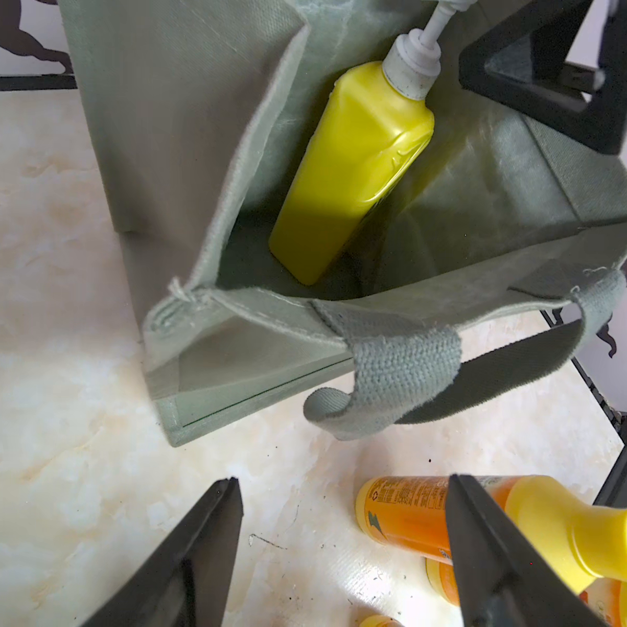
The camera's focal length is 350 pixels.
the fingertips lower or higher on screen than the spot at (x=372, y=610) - higher
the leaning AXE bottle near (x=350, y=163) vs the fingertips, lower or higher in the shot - higher
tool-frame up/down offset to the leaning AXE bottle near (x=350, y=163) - up by 6 cm
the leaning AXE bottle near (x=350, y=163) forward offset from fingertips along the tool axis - 22 cm
